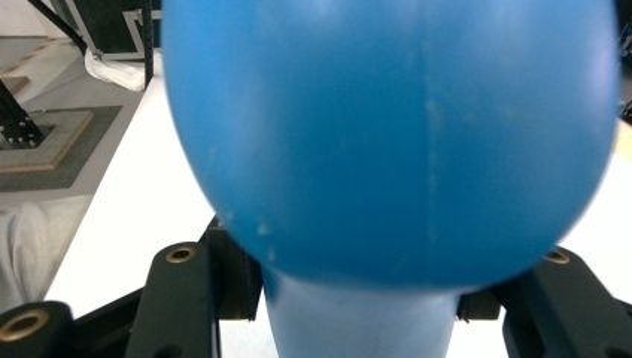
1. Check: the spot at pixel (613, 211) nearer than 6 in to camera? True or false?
False.
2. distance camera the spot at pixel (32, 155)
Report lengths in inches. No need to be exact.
51 in.
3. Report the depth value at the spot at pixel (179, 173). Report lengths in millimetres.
Approximately 309 mm.
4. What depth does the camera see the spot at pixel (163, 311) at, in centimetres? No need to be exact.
Close to 6 cm.
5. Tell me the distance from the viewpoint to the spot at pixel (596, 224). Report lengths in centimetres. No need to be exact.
It's 26 cm away.
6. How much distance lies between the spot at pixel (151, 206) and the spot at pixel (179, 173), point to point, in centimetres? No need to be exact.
They're about 4 cm apart.
